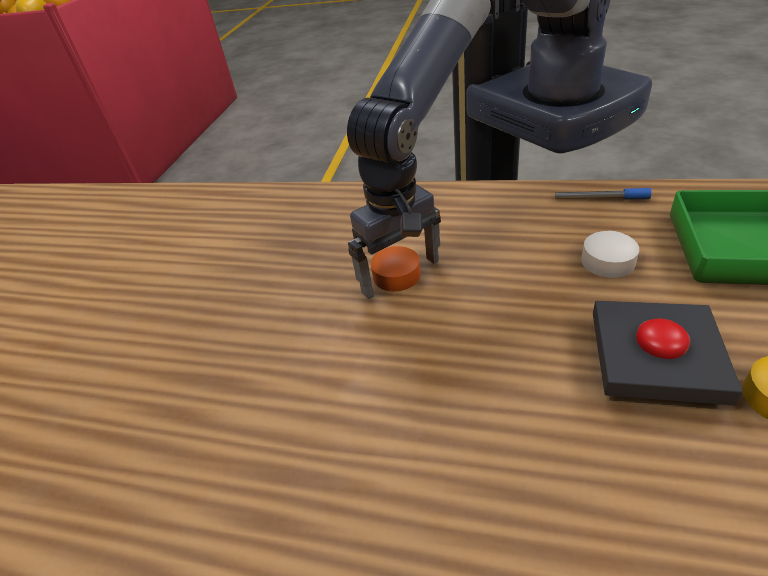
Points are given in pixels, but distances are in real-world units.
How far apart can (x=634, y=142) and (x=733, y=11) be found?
2.274 meters

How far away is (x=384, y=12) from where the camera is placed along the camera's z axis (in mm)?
4964

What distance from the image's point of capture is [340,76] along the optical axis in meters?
3.765

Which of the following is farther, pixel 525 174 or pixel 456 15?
pixel 525 174

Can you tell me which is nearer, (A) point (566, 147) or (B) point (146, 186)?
(A) point (566, 147)

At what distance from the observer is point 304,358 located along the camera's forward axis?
684mm

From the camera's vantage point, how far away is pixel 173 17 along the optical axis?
2.944 meters

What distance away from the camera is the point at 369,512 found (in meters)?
0.518

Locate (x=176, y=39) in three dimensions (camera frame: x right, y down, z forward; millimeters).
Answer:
(-1202, -1439, 2978)

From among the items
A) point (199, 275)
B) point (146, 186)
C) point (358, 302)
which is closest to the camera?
point (358, 302)

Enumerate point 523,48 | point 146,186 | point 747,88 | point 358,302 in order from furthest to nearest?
point 747,88 → point 523,48 → point 146,186 → point 358,302

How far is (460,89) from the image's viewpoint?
4.027 ft

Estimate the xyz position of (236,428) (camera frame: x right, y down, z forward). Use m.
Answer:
(-0.176, 0.168, 0.613)

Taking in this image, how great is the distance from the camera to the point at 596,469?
1.717 feet

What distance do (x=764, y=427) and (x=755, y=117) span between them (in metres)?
2.727

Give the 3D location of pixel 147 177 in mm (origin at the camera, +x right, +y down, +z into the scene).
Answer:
(-1279, -598, 2781)

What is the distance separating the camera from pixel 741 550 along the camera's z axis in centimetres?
45.3

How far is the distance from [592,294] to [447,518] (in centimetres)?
37.4

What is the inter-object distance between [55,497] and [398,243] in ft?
1.865

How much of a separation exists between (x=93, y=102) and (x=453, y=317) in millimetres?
2433

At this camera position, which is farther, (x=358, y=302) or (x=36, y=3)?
(x=36, y=3)

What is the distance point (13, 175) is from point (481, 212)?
2.983m

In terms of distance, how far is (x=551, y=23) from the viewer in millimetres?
970
